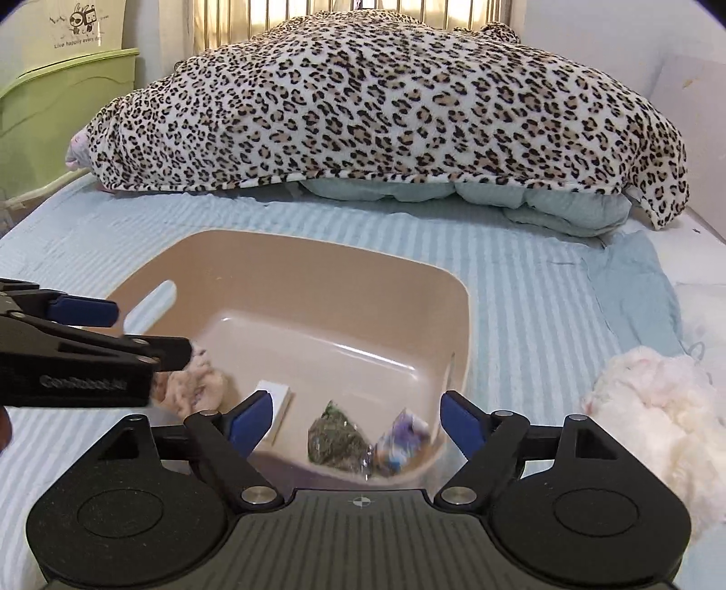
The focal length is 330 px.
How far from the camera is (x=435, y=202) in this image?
0.653 m

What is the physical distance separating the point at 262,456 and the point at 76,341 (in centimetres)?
10.5

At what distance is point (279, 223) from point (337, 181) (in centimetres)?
14.3

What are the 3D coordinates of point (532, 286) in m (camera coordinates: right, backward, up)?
(0.253, -0.451, 0.047)

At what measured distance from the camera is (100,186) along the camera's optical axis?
2.589ft

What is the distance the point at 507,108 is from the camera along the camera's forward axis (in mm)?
443

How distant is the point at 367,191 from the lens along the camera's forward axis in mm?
616

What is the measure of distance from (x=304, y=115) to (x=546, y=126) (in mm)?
419

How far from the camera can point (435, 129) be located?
49.1cm

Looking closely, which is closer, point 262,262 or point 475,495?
point 475,495

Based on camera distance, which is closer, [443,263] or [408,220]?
[443,263]

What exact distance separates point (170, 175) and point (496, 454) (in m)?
0.816

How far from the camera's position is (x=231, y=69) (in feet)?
1.777

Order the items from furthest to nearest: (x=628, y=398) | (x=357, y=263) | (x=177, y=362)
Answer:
(x=357, y=263) → (x=628, y=398) → (x=177, y=362)

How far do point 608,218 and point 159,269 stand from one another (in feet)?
2.491

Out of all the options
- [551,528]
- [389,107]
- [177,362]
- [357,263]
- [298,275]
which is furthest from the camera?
[389,107]

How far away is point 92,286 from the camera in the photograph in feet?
1.370

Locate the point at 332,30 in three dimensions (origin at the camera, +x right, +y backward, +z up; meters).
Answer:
(-0.056, -0.503, 0.586)

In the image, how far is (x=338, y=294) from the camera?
337 millimetres

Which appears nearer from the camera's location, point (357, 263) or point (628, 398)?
point (628, 398)

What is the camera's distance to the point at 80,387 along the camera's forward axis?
9.0cm

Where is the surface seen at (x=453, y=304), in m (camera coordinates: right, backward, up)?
(0.078, -0.277, 0.012)

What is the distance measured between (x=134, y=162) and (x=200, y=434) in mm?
851
